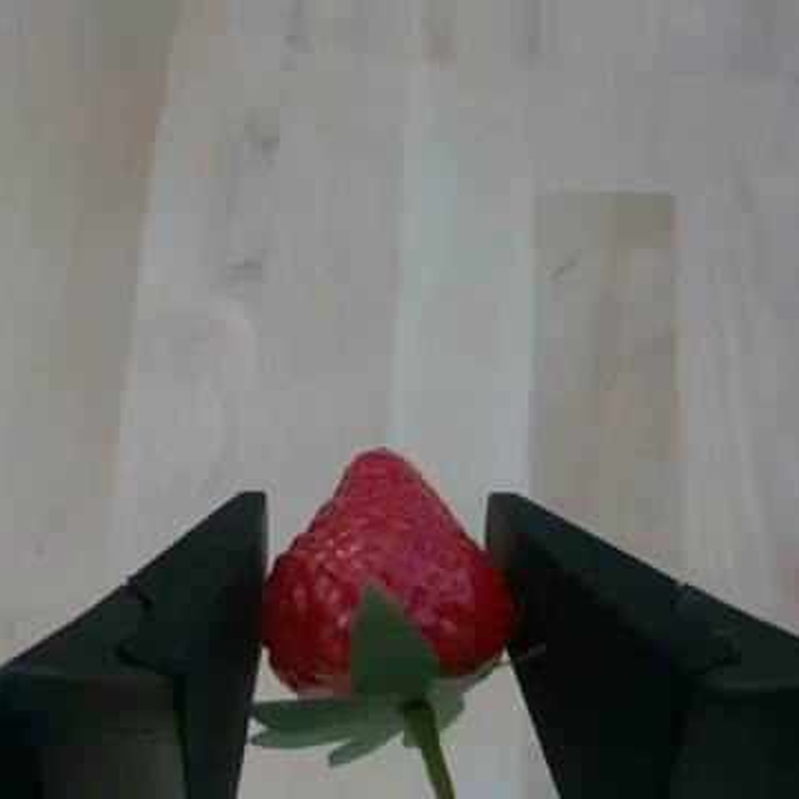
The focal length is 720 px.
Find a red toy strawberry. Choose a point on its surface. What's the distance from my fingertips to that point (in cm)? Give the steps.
Where the fingertips would meet: pixel (387, 531), depth ≈ 11.0 cm
Red toy strawberry: pixel (387, 622), depth ≈ 8.3 cm
Ahead = object depth - fingertip depth = 8.3 - 11.0 = -2.7 cm
Right of the fingertips ≈ -0.2 cm
Down from the fingertips ≈ 0.6 cm
Distance = √(ahead² + right² + down²) = √((-2.7)² + (-0.2)² + 0.6²) = 2.8 cm
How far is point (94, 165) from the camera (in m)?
0.277
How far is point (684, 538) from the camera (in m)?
0.226
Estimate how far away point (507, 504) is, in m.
0.103
